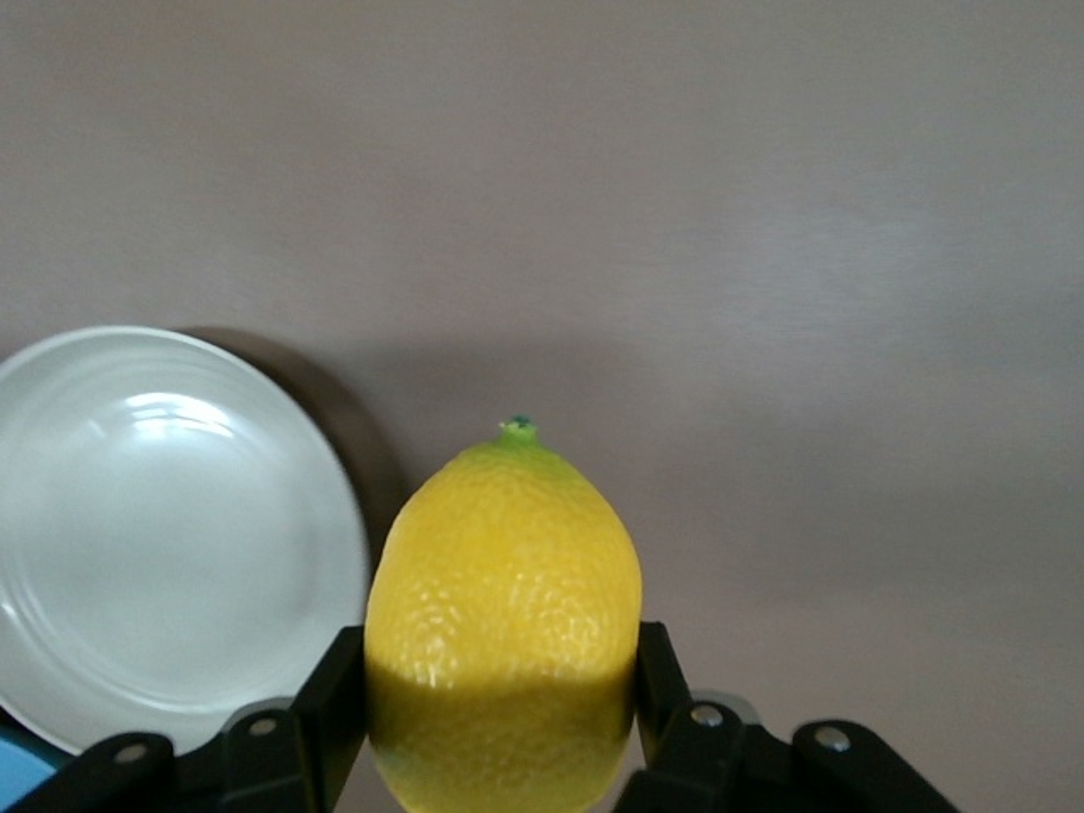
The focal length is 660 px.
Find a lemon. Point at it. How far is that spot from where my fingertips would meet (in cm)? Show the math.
Where the fingertips would meet: at (502, 647), depth: about 16.4 cm
Lemon: at (502, 622), depth: about 12.0 cm
Ahead = object depth - fingertip depth = 12.0 - 16.4 = -4.4 cm
Right of the fingertips: about 0.3 cm
Down from the fingertips: about -2.1 cm
Straight-line distance = sqrt(ahead^2 + right^2 + down^2) = sqrt((-4.4)^2 + 0.3^2 + (-2.1)^2) = 4.9 cm
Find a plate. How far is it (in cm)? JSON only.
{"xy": [187, 559], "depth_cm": 29.2}
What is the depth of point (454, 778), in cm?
11.8
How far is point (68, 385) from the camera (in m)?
0.278
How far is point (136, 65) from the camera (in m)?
0.281
